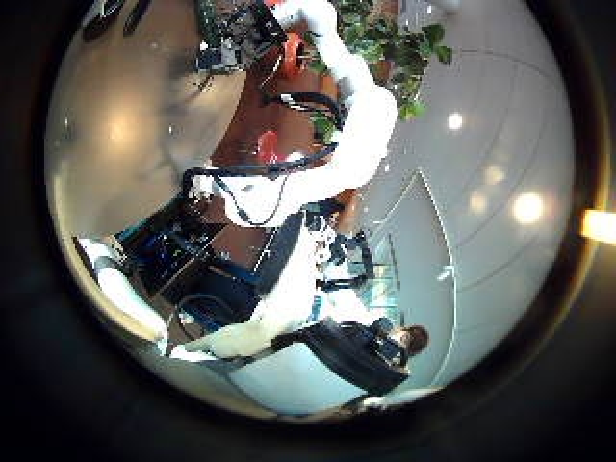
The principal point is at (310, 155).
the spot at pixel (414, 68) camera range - 114 cm
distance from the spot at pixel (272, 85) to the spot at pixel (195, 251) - 240 cm
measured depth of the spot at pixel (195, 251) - 25 cm
